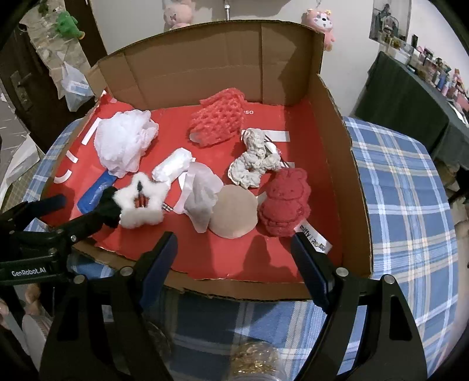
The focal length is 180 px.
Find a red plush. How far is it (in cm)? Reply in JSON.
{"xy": [285, 207], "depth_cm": 14.4}
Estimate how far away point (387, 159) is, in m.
0.198
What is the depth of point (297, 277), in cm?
13.8
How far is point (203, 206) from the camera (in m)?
0.152
